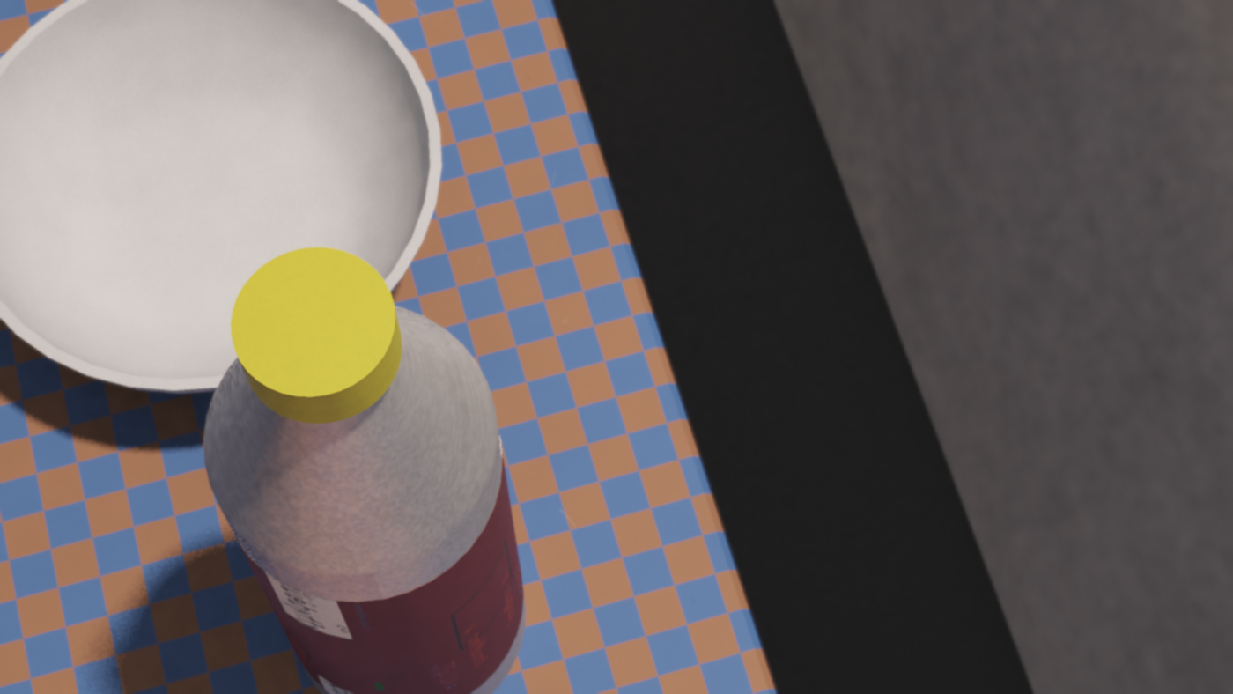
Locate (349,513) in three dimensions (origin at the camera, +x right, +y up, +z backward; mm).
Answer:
(-52, -32, -417)

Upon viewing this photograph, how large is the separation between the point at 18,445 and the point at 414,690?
14.3cm

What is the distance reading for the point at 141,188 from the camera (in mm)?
605

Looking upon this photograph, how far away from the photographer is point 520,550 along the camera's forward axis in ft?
1.85

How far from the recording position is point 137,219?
0.60 m

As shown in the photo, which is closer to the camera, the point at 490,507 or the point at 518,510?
the point at 490,507

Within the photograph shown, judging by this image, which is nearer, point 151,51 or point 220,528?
point 220,528

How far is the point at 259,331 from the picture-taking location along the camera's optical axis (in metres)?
0.39

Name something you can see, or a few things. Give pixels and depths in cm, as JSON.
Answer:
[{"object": "bowl", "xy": [197, 171], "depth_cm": 60.7}]

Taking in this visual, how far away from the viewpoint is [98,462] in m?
0.58

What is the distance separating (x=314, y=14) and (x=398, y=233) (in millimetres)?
69

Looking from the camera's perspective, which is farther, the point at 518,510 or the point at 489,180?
the point at 489,180

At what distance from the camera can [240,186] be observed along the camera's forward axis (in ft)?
1.99

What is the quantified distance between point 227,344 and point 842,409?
2.269 feet

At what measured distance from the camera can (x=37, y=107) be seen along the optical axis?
593 millimetres

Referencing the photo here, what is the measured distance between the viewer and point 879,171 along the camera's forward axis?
1.20 meters

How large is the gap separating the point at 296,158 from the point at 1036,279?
0.46 metres

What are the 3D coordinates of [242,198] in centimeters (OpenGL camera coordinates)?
(-10.5, 4.2, -60.4)
